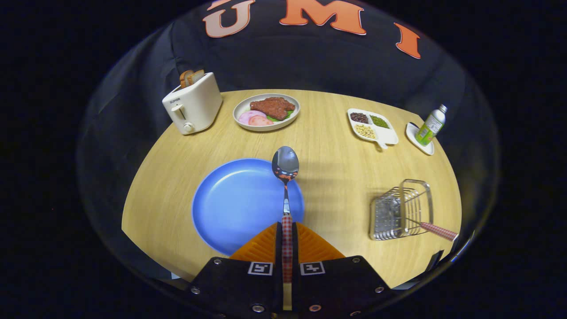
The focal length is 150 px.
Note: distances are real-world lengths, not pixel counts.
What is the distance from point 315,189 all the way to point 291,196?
50mm

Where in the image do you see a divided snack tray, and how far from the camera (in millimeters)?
[372,125], 361 millimeters

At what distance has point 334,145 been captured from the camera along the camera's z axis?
33.6cm

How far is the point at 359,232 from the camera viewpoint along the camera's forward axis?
0.21 m

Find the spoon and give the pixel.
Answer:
(285, 165)

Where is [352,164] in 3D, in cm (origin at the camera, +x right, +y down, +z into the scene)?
(14.6, -0.3, 30.0)

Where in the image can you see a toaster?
(193, 104)

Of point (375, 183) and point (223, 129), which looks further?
point (223, 129)

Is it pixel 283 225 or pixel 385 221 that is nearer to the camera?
pixel 283 225

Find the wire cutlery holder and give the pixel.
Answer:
(401, 210)

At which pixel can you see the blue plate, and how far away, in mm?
(234, 204), 246 mm

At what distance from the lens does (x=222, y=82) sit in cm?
63.2

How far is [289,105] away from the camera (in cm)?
41.2

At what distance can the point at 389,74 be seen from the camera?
412mm

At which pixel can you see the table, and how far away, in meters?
(336,150), 0.326 meters

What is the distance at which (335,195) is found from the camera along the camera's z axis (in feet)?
0.85

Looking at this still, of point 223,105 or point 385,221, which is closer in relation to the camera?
point 385,221

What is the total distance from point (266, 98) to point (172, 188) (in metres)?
0.43

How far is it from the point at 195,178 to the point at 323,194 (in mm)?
281

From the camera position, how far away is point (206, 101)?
0.34m

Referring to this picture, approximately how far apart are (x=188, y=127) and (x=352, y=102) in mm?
588

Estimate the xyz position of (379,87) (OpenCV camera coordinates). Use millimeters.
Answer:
(452, -436, 499)

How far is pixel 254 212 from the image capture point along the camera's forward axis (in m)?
0.24
